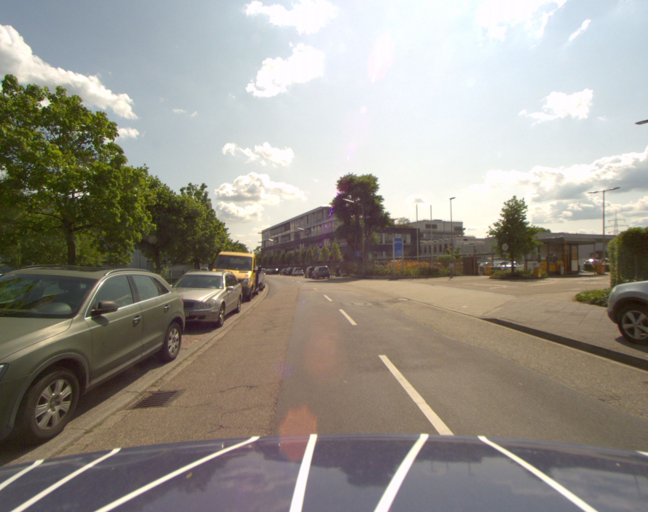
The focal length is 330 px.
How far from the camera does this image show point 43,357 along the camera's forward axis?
2.90 metres

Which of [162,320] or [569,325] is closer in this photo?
[162,320]

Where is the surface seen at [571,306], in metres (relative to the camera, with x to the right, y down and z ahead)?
(8.11, 1.69, 11.00)

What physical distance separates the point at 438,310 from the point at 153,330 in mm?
9990

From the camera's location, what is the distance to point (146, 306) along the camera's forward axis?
17.1ft

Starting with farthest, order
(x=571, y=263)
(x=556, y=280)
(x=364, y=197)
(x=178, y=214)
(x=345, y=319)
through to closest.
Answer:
(x=364, y=197) → (x=571, y=263) → (x=556, y=280) → (x=178, y=214) → (x=345, y=319)

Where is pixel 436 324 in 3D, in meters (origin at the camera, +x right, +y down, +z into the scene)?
(3.08, 1.90, 9.08)

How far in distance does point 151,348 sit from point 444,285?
21368 mm

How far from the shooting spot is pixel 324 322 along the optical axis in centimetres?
960

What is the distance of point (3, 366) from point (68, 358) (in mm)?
556

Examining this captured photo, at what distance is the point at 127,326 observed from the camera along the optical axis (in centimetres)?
419

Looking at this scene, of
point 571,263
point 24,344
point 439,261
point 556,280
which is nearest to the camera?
point 24,344

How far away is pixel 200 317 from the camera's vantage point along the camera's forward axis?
25.9 ft

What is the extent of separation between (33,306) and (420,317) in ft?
30.3

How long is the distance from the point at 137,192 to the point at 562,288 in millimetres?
22745

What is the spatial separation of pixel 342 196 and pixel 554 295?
97.0 ft

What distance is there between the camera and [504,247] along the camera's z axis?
28530mm

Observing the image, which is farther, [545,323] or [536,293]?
[536,293]

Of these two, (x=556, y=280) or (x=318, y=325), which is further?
(x=556, y=280)

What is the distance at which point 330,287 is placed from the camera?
24.7m

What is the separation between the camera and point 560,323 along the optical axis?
8.17m

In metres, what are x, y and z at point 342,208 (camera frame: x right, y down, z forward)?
(2.27, -5.99, 42.14)

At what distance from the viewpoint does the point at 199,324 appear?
797 centimetres
